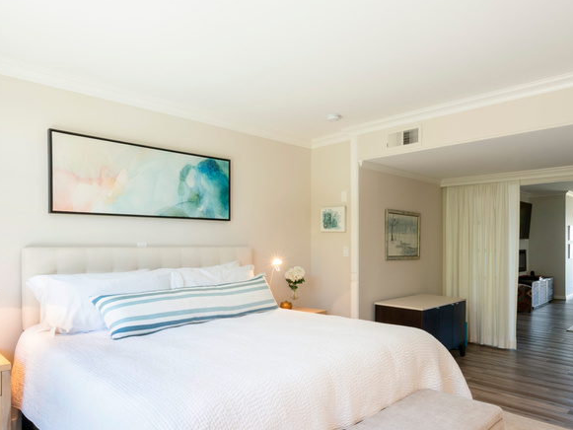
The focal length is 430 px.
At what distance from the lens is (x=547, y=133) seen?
336 cm

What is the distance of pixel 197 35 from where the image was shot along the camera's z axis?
264cm

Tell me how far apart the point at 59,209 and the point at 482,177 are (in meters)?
4.75

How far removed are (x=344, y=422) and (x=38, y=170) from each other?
2.68 metres

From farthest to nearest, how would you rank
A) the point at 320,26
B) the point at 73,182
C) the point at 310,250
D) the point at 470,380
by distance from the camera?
the point at 310,250 → the point at 470,380 → the point at 73,182 → the point at 320,26

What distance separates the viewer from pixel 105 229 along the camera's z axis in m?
3.40

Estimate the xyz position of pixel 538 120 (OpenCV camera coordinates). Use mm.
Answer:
(1916, -698, 3291)

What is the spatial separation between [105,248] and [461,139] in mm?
3075

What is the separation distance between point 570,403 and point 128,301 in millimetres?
3550

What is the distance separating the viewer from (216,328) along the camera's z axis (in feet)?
9.13

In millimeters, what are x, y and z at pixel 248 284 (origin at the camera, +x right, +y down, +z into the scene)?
(-315, 586, 3496)

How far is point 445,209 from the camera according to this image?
595 centimetres

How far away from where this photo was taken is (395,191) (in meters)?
5.12

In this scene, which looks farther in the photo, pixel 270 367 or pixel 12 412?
pixel 12 412

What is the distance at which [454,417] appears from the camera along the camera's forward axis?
197 cm

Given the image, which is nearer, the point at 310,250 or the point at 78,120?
the point at 78,120

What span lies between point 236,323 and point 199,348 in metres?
0.67

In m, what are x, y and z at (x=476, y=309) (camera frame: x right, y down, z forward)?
(2.49, 1.25, 5.46)

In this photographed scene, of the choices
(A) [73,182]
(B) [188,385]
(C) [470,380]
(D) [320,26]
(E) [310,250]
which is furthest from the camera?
(E) [310,250]

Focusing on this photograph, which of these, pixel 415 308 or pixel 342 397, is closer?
pixel 342 397

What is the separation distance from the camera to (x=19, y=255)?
2978 millimetres

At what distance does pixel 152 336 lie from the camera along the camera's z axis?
102 inches

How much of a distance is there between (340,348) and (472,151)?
2.61 m
